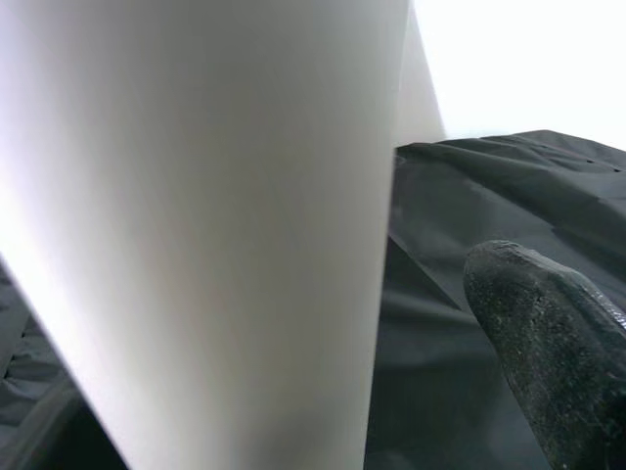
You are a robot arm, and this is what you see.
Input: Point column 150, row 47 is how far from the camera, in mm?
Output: 86
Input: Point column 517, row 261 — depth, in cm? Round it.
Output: 8
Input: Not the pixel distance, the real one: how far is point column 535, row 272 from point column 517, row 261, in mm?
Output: 5
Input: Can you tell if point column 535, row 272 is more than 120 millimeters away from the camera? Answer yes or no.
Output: no
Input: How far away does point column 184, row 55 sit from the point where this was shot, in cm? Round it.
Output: 9
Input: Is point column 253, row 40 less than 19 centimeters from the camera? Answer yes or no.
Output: yes
